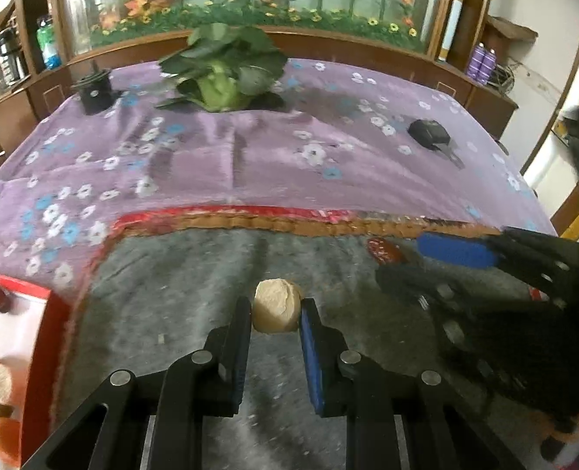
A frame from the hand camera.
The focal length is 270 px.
Given pixel (69, 320) and pixel (285, 67), the farther one from the lens is pixel (285, 67).
The photo places pixel (66, 265) at a depth of 16 centimetres.
The depth of pixel (181, 110) is 31 centimetres.
Between pixel (326, 425) and pixel (461, 176), the object deeper in the scene is pixel (461, 176).
Pixel (356, 334) has a depth from the camera of 15 centimetres.
A string stretched from pixel (181, 110) to pixel (461, 176) would measure 38 centimetres.
